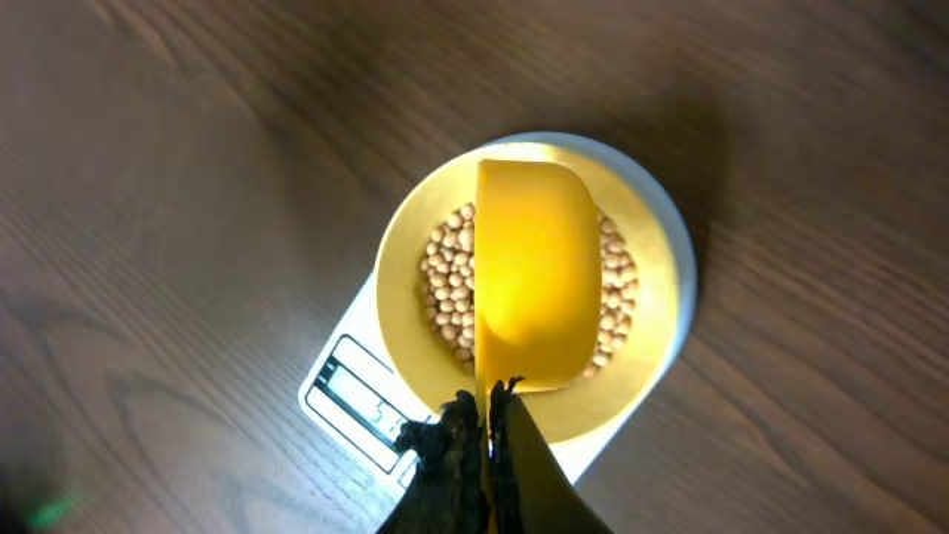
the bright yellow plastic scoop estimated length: 0.058 m
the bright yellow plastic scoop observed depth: 0.117 m
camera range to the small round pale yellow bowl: 0.201 m
